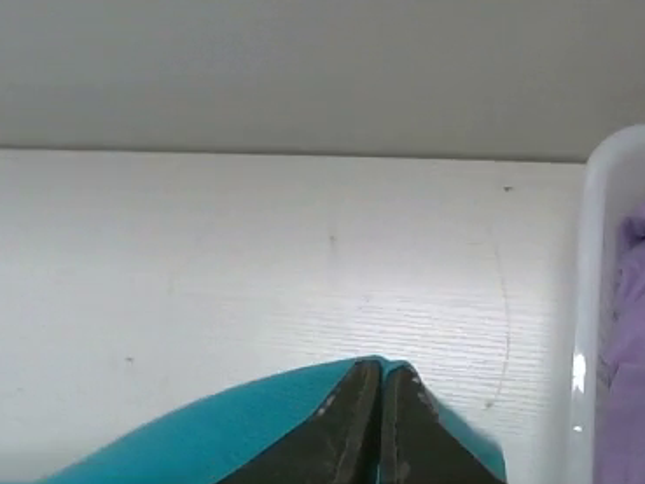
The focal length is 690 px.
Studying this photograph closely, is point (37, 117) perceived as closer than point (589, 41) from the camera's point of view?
No

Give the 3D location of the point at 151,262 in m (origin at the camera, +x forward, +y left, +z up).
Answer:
(0.553, 0.131, -0.017)

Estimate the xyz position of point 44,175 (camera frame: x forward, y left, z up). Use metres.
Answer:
(0.602, 0.226, 0.053)

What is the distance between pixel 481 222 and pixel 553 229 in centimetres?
5.2

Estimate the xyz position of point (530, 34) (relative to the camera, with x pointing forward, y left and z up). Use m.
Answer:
(0.370, -0.113, 0.113)

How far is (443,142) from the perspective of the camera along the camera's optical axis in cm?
48.5

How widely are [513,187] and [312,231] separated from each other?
0.505 ft

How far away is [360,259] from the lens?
51.0 cm

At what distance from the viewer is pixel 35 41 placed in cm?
43.6

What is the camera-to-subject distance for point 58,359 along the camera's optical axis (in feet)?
1.783

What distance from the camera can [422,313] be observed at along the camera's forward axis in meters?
0.484

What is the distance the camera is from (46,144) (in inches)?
22.93

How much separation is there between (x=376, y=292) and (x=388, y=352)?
4.5 cm

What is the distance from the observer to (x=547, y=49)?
0.378 m

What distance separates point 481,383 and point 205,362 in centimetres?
20.3

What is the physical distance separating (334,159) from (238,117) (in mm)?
86

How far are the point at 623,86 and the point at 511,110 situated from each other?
70mm

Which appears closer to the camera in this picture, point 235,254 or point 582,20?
point 582,20

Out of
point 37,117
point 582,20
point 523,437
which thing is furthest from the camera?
point 37,117

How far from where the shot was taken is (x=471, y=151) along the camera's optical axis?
490 millimetres

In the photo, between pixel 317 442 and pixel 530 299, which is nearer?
pixel 317 442

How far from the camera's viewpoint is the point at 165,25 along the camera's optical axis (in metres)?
0.403

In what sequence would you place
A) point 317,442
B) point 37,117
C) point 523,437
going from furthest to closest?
point 37,117 → point 523,437 → point 317,442
